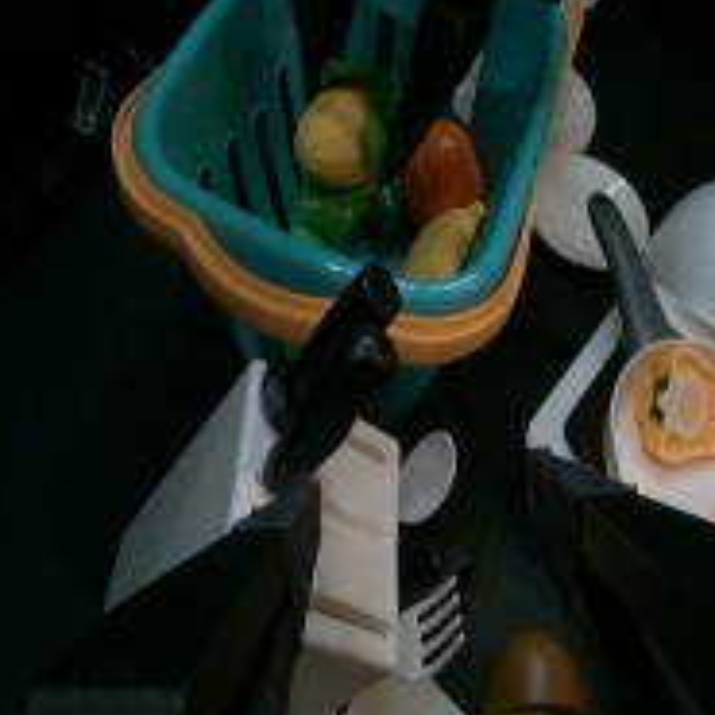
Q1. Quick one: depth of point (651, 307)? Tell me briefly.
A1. By my estimate, point (651, 307) is 34.1cm from the camera.

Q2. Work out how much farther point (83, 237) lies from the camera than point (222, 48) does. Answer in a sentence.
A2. From the viewpoint, point (83, 237) is farther than point (222, 48) by approximately 10.9cm.

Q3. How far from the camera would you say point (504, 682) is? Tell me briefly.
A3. In camera coordinates, point (504, 682) has a depth of 26.3cm.

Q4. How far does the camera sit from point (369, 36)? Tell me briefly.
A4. Along the camera's viewing axis, point (369, 36) is 43.5cm out.

